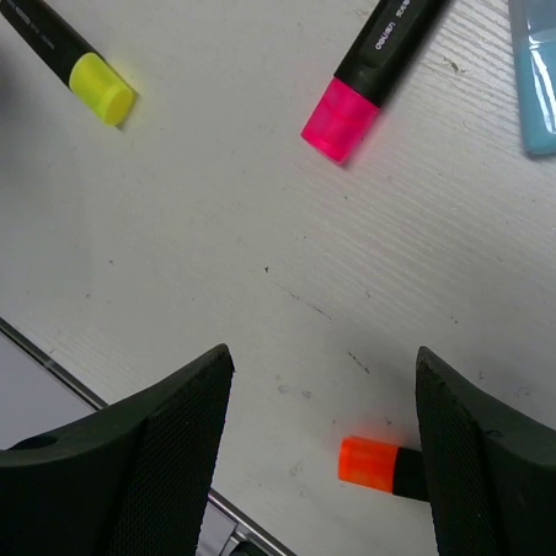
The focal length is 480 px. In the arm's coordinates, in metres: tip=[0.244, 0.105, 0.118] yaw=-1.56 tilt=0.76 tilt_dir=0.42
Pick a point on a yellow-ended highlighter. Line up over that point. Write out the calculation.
Yellow-ended highlighter: at (69, 55)
Where the gripper would land: (405, 294)
Offset right in the image ≈ -0.195 m
Offset up in the image ≈ 0.128 m
Image right, in the arm's axes = (cos(yaw), sin(yaw)) = (cos(-1.56), sin(-1.56)) = (0.011, -1.000)
Image up, in the arm's axes = (-sin(yaw), cos(yaw)) = (1.000, 0.011)
Move = offset right × image right + offset up × image up = -0.195 × (0.011, -1.000) + 0.128 × (1.000, 0.011) = (0.126, 0.196) m
Goal = tip + move = (0.244, 0.105) + (0.126, 0.196) = (0.370, 0.301) m
Distance to move = √(0.126² + 0.196²) = 0.233 m
Lined up before the move (within 0.02 m)? 0.233 ≥ 0.02, so no
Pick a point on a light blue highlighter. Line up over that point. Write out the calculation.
Light blue highlighter: at (543, 23)
Where the gripper would land: (405, 294)
Offset right in the image ≈ 0.056 m
Offset up in the image ≈ 0.116 m
Image right, in the arm's axes = (cos(yaw), sin(yaw)) = (cos(-1.56), sin(-1.56)) = (0.011, -1.000)
Image up, in the arm's axes = (-sin(yaw), cos(yaw)) = (1.000, 0.011)
Move = offset right × image right + offset up × image up = 0.056 × (0.011, -1.000) + 0.116 × (1.000, 0.011) = (0.117, -0.055) m
Goal = tip + move = (0.244, 0.105) + (0.117, -0.055) = (0.361, 0.050) m
Distance to move = √(0.117² + (-0.055)²) = 0.129 m
Lined up before the move (within 0.02 m)? 0.129 ≥ 0.02, so no
